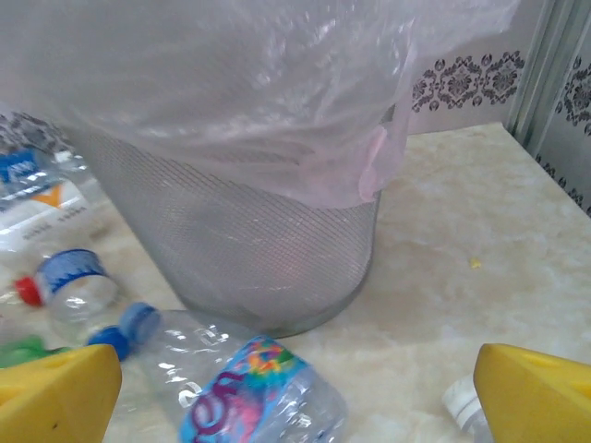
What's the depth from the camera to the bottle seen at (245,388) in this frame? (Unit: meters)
0.233 meters.
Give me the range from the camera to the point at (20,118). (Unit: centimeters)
49.7 centimeters.
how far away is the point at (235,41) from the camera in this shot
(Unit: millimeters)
123 millimeters.
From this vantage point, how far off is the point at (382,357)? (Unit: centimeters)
29.3 centimeters.
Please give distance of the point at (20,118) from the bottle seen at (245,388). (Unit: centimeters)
50.5 centimeters.
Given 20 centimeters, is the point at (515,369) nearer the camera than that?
Yep.
